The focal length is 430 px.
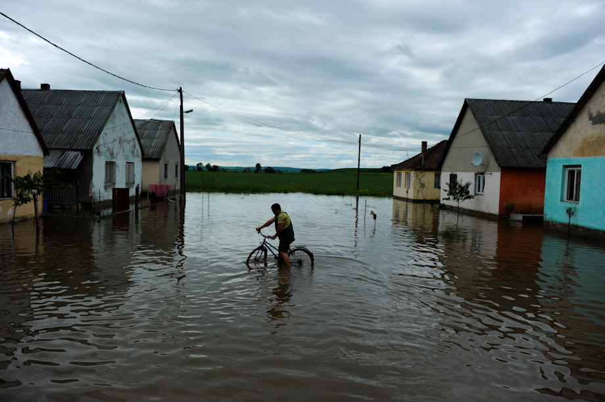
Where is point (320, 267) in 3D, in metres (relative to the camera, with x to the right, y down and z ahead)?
(0.45, 1.65, 10.66)

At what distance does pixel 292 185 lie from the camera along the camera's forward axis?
204 ft

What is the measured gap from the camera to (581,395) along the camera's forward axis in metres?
4.69

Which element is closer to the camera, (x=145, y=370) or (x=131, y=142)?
(x=145, y=370)

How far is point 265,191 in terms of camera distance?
47.7m

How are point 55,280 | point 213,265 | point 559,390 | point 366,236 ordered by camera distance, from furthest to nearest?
point 366,236, point 213,265, point 55,280, point 559,390

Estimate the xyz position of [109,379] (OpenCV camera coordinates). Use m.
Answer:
(-2.15, 1.99, 4.76)

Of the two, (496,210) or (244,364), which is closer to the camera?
(244,364)

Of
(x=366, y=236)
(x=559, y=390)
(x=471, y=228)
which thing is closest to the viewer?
(x=559, y=390)

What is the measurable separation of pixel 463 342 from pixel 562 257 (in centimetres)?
864

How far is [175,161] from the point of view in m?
41.2

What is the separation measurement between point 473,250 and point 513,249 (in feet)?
5.09

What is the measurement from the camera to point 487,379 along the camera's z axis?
16.3 ft

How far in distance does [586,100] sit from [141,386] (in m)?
18.8

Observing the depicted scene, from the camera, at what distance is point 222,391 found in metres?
4.60

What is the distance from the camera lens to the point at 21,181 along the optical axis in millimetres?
14492

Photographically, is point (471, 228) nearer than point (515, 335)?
No

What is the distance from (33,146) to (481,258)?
1833 centimetres

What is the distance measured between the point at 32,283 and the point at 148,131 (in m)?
30.4

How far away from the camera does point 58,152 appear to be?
2183cm

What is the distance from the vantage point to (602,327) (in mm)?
6781

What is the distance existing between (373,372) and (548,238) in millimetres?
14794

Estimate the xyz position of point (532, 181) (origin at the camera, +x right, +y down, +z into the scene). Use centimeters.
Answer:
(1269, -107, 2362)
